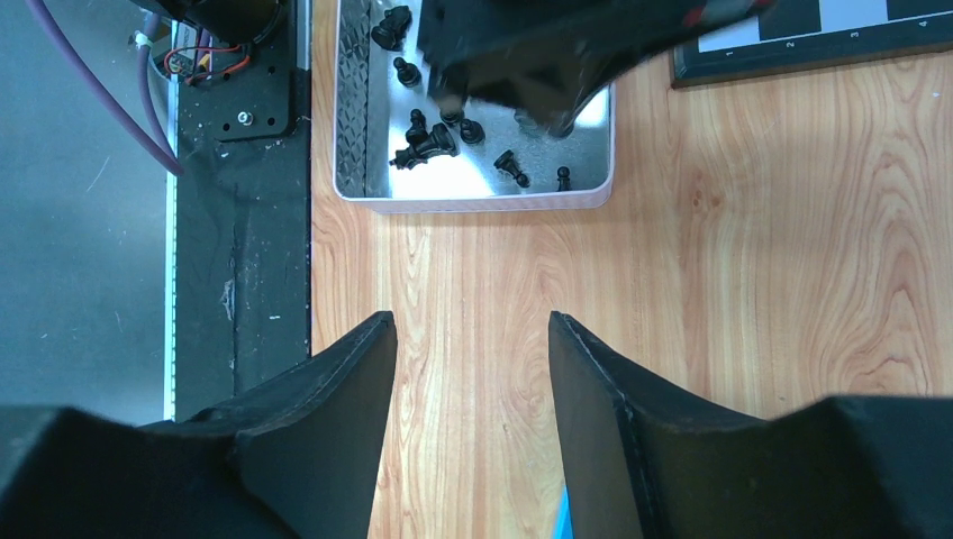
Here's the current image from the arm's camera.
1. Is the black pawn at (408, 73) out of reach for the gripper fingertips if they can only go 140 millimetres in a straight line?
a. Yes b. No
a. Yes
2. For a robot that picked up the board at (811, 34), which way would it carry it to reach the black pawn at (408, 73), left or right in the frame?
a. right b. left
b. left
